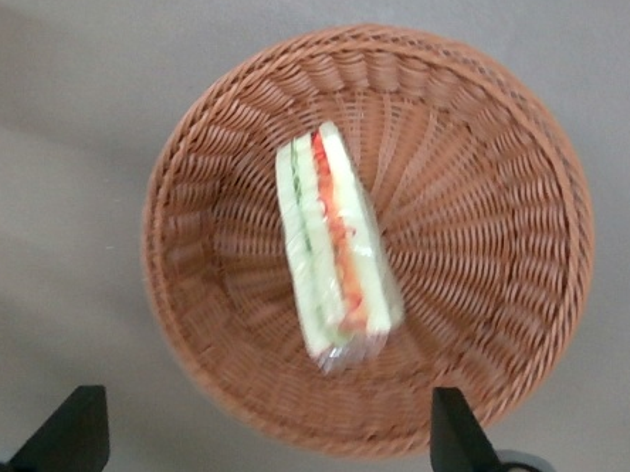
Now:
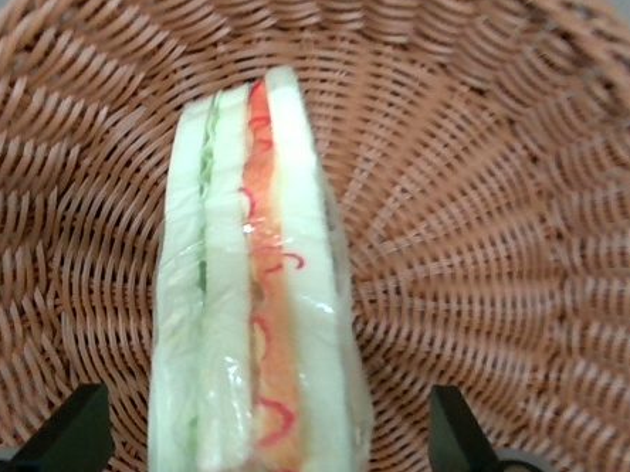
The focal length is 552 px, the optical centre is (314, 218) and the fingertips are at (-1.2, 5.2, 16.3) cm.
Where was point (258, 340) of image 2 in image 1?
[340, 270]
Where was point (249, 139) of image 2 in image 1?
[317, 168]
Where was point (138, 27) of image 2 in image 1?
[245, 113]
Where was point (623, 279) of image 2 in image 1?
[541, 209]
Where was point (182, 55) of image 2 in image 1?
[268, 119]
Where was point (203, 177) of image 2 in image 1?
[297, 194]
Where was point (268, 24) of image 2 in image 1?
[315, 93]
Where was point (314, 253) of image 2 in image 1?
[359, 226]
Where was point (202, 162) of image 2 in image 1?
[294, 185]
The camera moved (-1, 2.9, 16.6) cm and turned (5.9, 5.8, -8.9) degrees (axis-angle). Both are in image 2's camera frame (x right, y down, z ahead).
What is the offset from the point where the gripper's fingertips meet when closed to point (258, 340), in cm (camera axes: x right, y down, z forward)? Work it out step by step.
In image 1: (340, 270)
Lens distortion: small, but the parallax is too slight for a reliable depth
Depth ≈ 13.7 cm
Right of the camera = (x - centre x) · depth / focal length = (258 - 314) · 13.7 / 552 = -1.4 cm
Down from the camera = (y - centre y) · depth / focal length = (340 - 218) · 13.7 / 552 = 3.0 cm
From the fingertips = (right, down, depth) - fingertips = (-1.4, 3.0, 13.7) - (-1.2, 5.2, 16.3) = (-0.2, -2.2, -2.6) cm
Between the fingers? no
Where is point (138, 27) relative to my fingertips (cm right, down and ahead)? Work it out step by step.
In image 1: (245, 113)
Lens distortion: small
Corrected for the turn = (245, 113) rotated by (-5.9, -5.8, 8.9) degrees = (202, 156)
Parallax in y = 156 - 27 = 129 px
Pixels from centre = 156 - 218 = -62 px
Depth = (focal length · move down - pixels from centre · move ahead) / parallax = (552 · 2.9 - (-62) · 16.6) / 129 = (1600.8 - (-1029.2)) / 129 = 2630 / 129 = 20.4 cm
Right of the camera = (x - centre x) · depth / focal length = (138 - 314) · 20.4 / 552 = -6.5 cm
Down from the camera = (y - centre y) · depth / focal length = (27 - 218) · 20.4 / 552 = -7.1 cm
From the fingertips = (right, down, depth) - fingertips = (-6.5, -7.1, 20.4) - (-1.2, 5.2, 16.3) = (-5.3, -12.3, 4.1) cm
Between the fingers? no
